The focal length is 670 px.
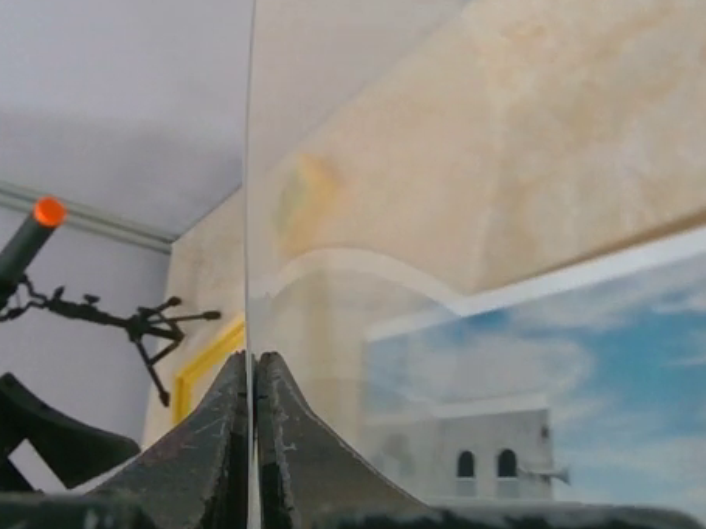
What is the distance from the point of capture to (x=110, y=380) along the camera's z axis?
103.9cm

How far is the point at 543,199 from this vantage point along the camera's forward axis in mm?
477

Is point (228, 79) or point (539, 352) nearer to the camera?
point (539, 352)

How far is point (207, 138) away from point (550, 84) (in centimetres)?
50.3

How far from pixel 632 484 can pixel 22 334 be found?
2.940ft

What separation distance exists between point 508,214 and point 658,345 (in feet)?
0.51

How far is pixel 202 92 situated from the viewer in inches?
31.17

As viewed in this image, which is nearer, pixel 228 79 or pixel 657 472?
pixel 657 472

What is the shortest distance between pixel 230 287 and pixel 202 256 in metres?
0.14

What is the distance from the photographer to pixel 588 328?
0.42 m

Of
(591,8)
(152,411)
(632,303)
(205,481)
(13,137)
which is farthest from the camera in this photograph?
(152,411)

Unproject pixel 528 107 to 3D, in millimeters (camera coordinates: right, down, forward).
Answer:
(128, -116, 516)

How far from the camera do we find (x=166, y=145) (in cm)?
89.5

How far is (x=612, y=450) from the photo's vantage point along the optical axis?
38.3 cm

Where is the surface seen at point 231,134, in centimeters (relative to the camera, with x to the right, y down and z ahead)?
(-16.0, -17.1, 87.0)

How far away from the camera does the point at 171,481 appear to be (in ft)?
0.25

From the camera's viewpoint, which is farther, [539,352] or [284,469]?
[539,352]

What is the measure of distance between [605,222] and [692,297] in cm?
7.7

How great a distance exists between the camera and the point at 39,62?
29.57 inches

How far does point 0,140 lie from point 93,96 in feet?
0.67

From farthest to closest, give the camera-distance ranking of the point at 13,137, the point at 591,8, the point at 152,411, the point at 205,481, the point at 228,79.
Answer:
the point at 152,411, the point at 13,137, the point at 228,79, the point at 591,8, the point at 205,481

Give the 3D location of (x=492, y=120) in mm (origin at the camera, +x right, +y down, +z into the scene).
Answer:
(108, -113, 544)

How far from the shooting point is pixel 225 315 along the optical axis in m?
0.86
